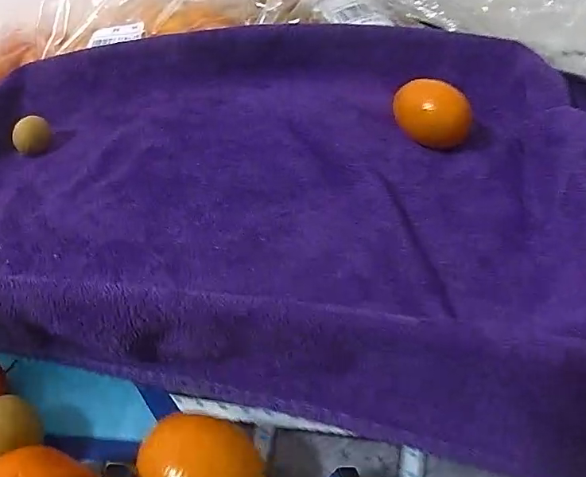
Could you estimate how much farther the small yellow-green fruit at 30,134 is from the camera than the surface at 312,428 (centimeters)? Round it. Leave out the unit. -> 12
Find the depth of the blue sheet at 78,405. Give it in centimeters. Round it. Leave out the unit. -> 14
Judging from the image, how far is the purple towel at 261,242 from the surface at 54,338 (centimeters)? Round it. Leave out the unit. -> 8
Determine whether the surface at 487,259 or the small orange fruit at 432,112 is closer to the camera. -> surface at 487,259
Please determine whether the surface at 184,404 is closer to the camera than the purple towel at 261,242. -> Yes
